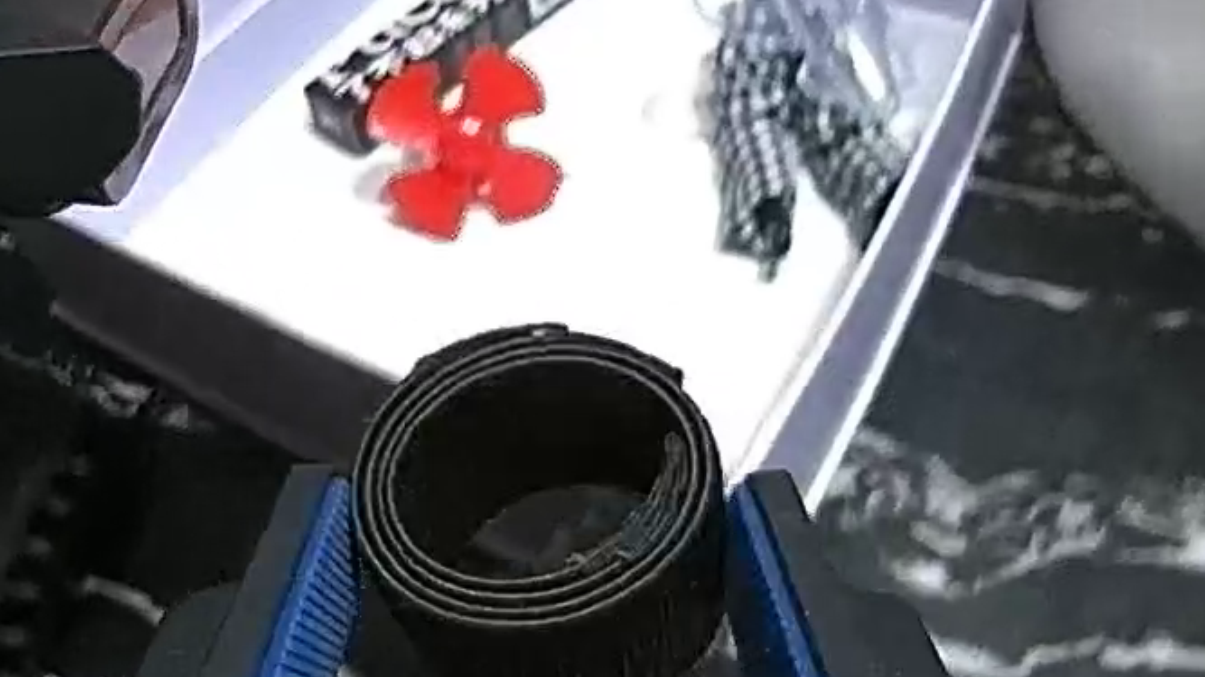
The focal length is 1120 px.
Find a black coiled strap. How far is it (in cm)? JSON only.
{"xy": [539, 482], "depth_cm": 14.1}
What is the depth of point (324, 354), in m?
0.216
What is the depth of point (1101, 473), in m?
0.225
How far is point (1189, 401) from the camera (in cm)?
23.3
